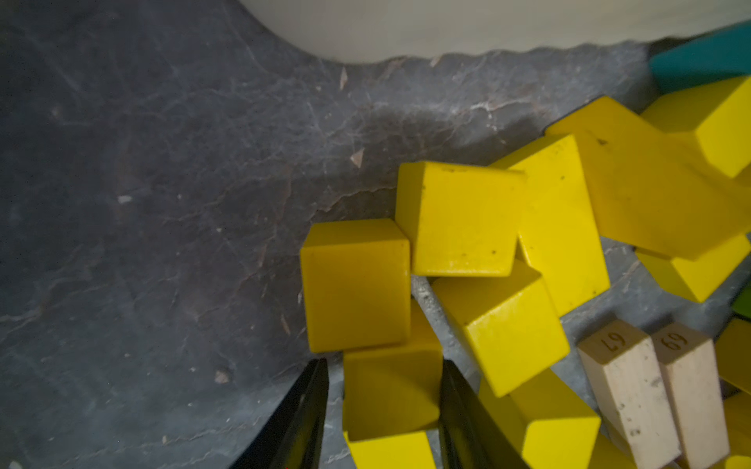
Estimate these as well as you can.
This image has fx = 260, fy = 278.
How far is the fingertip position from the yellow cube seen at <460, 206>?
(1) 4.4 cm (2) 6.5 cm
Answer: (2) 6.5 cm
